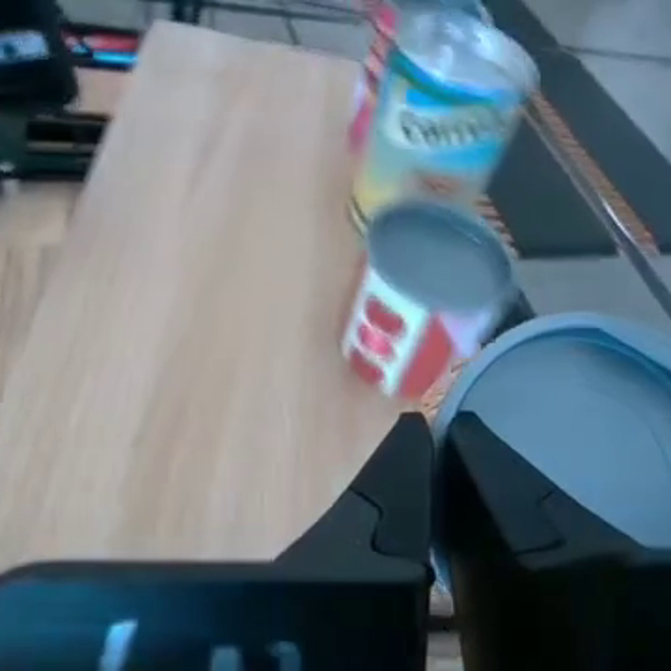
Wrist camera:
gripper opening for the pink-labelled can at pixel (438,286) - 54mm
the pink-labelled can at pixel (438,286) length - 80mm
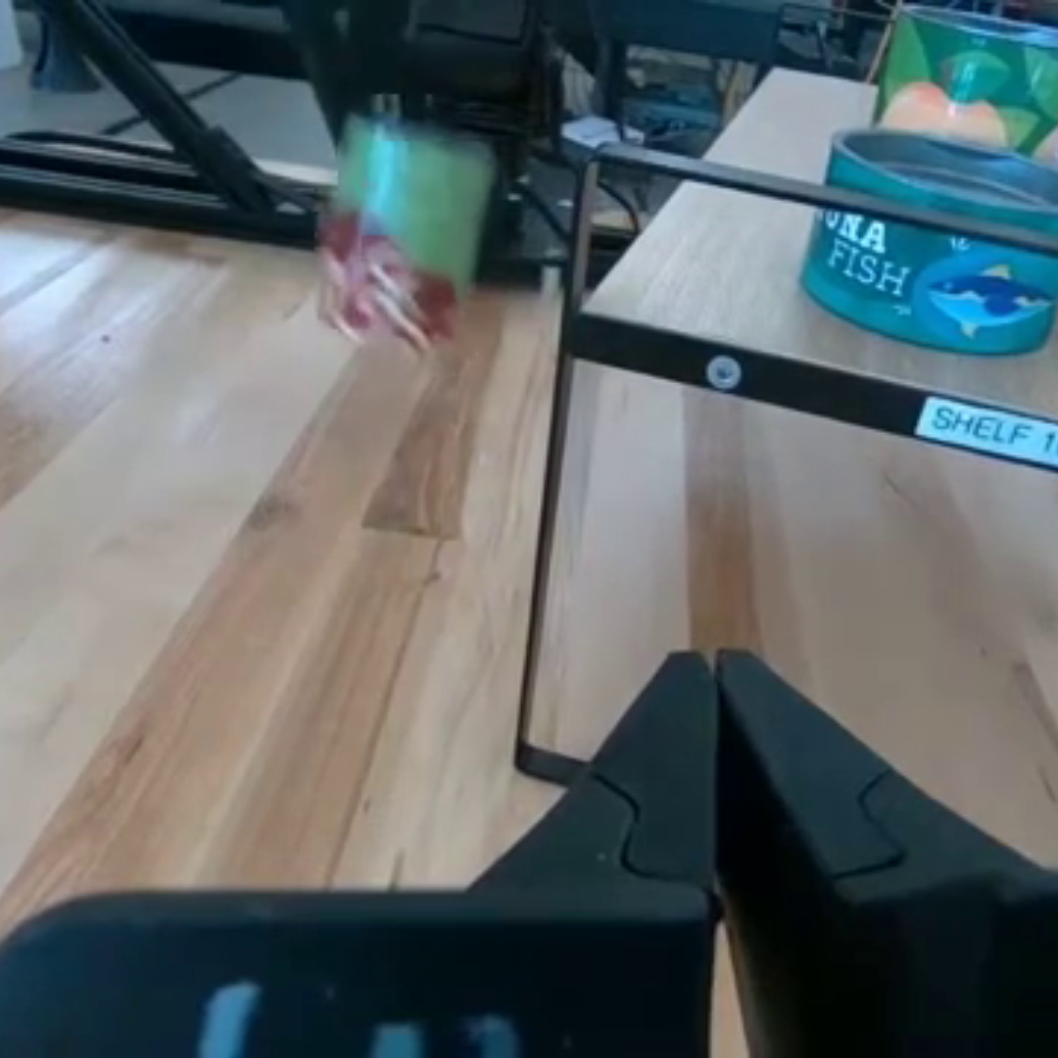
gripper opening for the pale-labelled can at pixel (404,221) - 62mm
